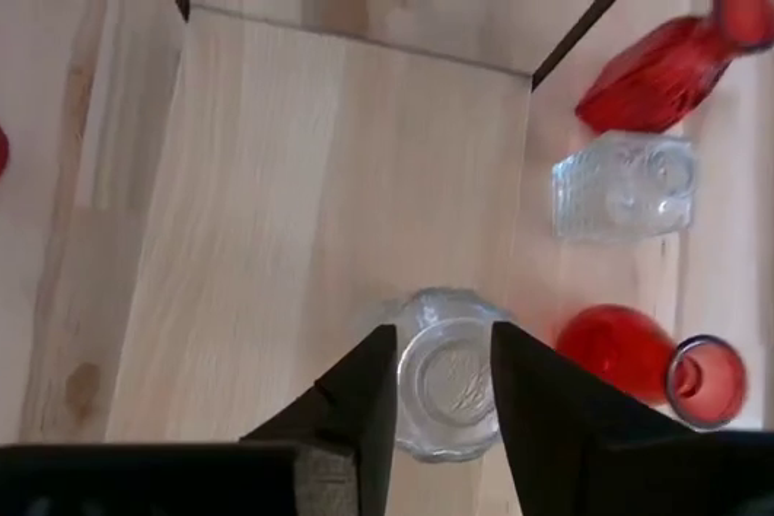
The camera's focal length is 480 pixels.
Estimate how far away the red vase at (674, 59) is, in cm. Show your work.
Actual span: about 5.0 cm
Edge pixels: (654, 31), (703, 99)
Span in the image = sqrt((703 - 654)^2 + (99 - 31)^2) = 84 px
Depth = focal length * actual span / span in the image = 480 * 5.0 / 84 = 28.6 cm
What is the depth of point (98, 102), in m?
0.289
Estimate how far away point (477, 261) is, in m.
0.268
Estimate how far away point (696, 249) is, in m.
0.336
